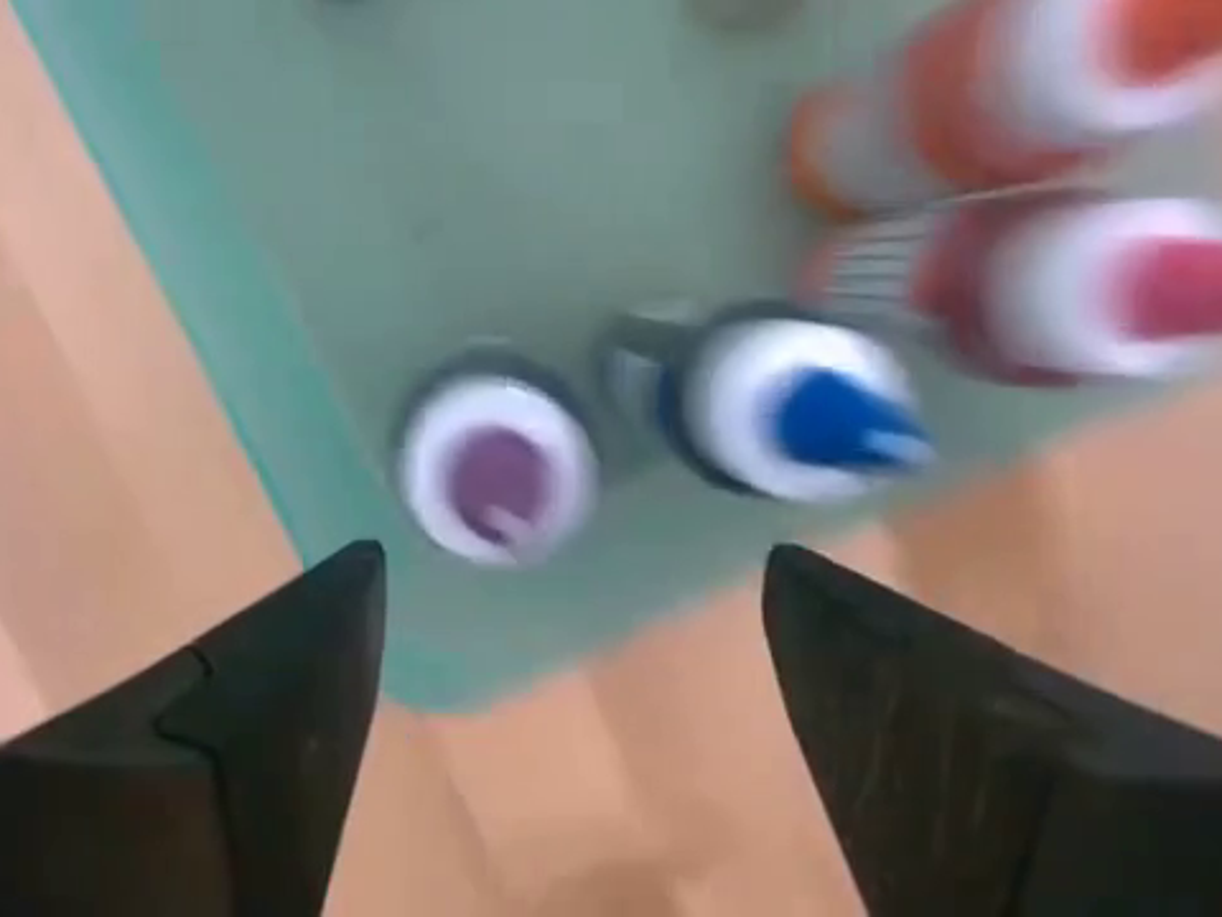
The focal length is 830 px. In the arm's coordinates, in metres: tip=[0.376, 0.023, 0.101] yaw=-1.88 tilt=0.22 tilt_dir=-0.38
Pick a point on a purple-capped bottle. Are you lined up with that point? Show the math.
Purple-capped bottle: at (495, 477)
Spot straight below the gripper: (535, 460)
Offset right in the picture ≈ -0.012 m
Offset up in the picture ≈ 0.011 m (measured in the arm's xy plane; from this camera angle, the point appears below the landing spot)
Picture right, in the arm's axes = (cos(yaw), sin(yaw)) = (cos(-1.88), sin(-1.88)) = (-0.304, -0.953)
Picture up, in the arm's axes = (-sin(yaw), cos(yaw)) = (0.953, -0.304)
Move = offset right × picture right + offset up × picture up = -0.012 × (-0.304, -0.953) + 0.011 × (0.953, -0.304) = (0.014, 0.008) m
Target = tip + move = (0.376, 0.023) + (0.014, 0.008) = (0.390, 0.031) m
Distance to move = √(0.014² + 0.008²) = 0.016 m
Lined up (within 0.02 m)? 0.016 < 0.02, so yes
